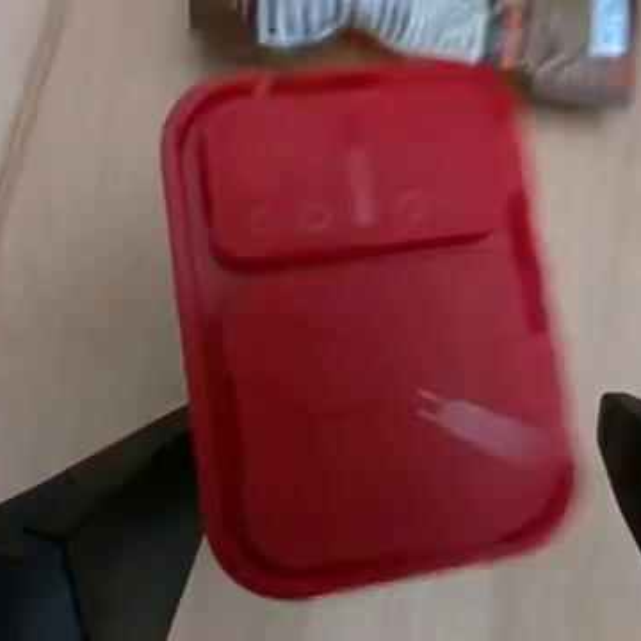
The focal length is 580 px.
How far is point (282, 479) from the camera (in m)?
0.066
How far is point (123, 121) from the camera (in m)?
0.150
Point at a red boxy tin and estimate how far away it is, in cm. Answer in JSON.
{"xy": [369, 321], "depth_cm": 6.9}
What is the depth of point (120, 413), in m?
0.141
